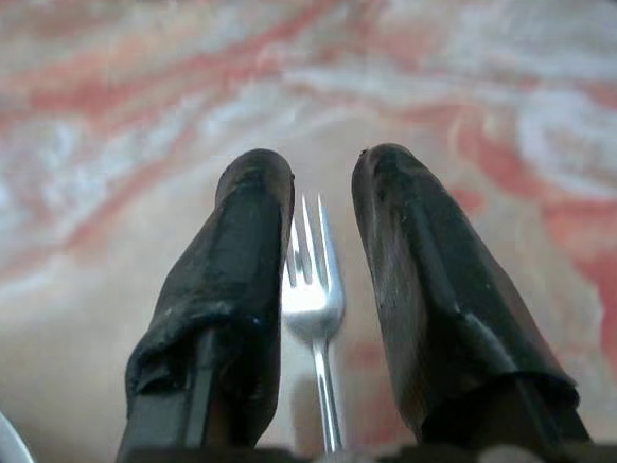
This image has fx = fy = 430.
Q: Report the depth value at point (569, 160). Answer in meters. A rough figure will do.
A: 0.20 m, roughly.
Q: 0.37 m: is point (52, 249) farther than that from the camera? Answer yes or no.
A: no
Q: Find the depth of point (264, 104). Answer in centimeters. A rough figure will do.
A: About 25 cm.
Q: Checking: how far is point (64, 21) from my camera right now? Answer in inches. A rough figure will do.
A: The depth is 15 in.
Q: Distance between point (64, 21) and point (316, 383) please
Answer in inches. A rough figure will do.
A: I'd say 16 in.
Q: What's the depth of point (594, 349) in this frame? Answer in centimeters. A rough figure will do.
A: About 14 cm.
